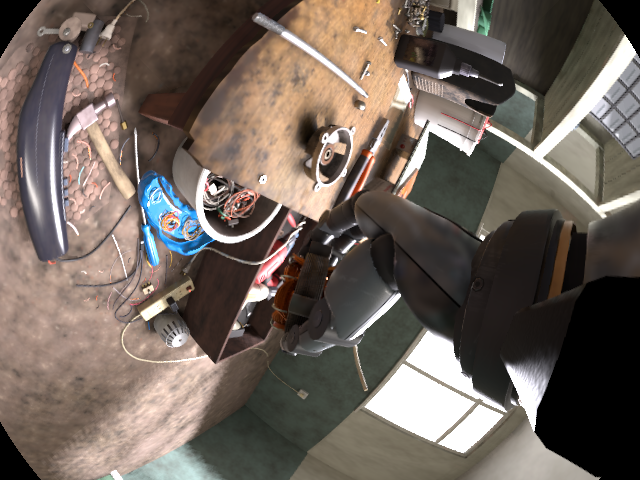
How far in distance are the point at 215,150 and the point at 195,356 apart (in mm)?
985

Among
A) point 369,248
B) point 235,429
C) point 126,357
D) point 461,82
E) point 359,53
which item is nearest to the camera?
point 369,248

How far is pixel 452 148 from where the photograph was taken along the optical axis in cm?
146.7

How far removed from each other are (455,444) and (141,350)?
8.389ft

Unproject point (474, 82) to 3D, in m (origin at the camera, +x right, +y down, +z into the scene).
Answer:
(0.301, -0.307, 0.280)

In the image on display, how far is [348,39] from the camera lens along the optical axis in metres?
0.17

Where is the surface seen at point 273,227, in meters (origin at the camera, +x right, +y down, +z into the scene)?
(-0.110, -0.030, 0.517)

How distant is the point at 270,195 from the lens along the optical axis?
0.22m

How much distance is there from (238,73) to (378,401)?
2.16m

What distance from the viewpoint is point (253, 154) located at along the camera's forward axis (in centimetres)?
17.2

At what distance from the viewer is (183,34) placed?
22.8cm

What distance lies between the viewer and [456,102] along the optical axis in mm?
358

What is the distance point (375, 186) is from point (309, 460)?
8.725 feet

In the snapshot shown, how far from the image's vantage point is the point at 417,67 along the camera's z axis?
25.2 centimetres

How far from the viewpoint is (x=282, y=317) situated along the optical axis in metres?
0.15

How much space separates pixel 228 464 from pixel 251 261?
209.9 centimetres

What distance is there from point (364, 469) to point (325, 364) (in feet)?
4.64

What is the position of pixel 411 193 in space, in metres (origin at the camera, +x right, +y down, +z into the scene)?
(0.698, -0.355, 1.569)

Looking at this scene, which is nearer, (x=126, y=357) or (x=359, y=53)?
(x=359, y=53)

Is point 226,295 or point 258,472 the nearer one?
point 226,295

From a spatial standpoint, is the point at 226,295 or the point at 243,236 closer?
the point at 243,236

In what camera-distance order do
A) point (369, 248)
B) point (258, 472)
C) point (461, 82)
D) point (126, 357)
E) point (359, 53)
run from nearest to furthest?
point (369, 248)
point (359, 53)
point (461, 82)
point (126, 357)
point (258, 472)

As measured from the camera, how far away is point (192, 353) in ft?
2.47
